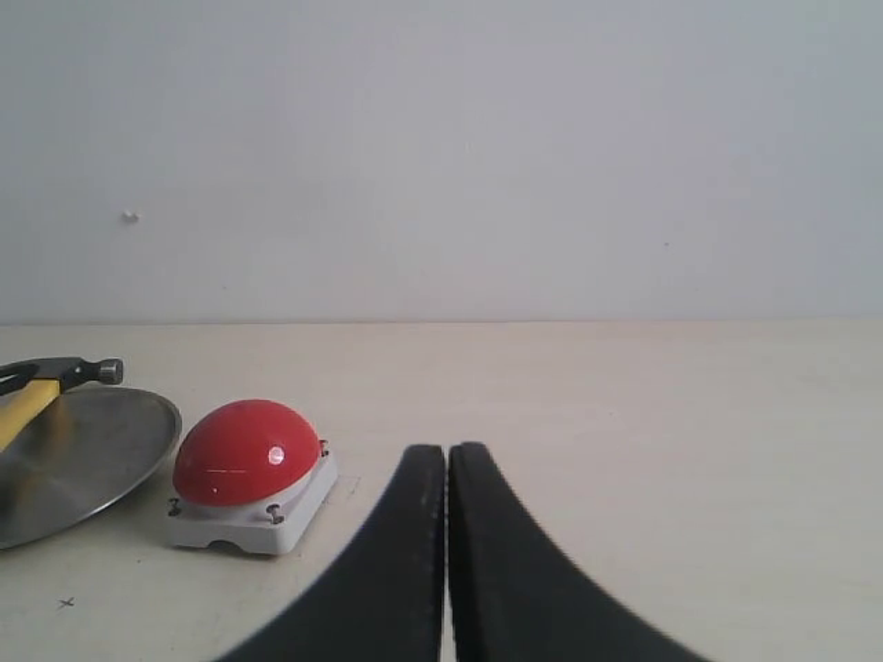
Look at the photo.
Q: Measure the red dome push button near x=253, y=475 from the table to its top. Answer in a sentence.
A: I'd say 7.4 centimeters.
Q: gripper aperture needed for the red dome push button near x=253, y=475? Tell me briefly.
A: Approximately 10.3 centimeters.
